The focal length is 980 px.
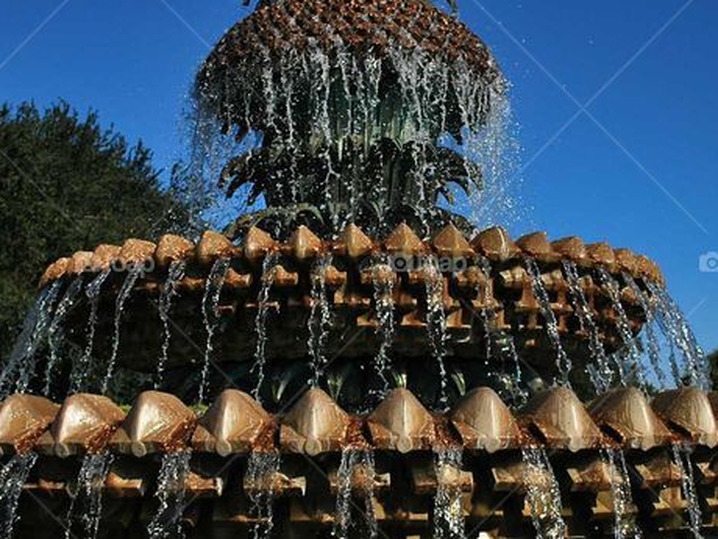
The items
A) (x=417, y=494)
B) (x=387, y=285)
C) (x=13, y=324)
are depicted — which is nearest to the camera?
(x=417, y=494)

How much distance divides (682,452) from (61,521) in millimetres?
3135

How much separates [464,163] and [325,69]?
1.57 metres

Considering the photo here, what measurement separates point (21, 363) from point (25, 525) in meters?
3.23

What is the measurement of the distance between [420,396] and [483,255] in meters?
1.21

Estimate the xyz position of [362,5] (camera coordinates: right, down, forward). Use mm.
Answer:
(41, -2340, 8812)

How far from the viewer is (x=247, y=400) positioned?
15.6ft

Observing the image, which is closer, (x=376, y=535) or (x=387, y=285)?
(x=376, y=535)

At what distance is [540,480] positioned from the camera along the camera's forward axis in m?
4.61

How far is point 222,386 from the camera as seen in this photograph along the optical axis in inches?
301

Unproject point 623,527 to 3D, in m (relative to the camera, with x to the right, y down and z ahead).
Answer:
(1.30, 1.27, 4.75)

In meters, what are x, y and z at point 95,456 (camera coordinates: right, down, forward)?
(-1.26, 0.90, 4.77)

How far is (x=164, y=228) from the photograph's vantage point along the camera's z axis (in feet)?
92.2

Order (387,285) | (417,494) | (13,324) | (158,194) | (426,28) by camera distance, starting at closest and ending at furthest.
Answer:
(417,494)
(387,285)
(426,28)
(13,324)
(158,194)

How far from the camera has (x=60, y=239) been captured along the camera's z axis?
3044cm

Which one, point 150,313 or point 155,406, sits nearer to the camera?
point 155,406

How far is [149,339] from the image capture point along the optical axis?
25.4ft

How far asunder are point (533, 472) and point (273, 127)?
5.24 metres

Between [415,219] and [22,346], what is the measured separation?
3.47m

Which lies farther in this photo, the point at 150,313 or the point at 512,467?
the point at 150,313

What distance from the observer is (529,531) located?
4.69 metres

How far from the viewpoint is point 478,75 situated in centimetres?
924

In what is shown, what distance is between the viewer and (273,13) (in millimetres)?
8896
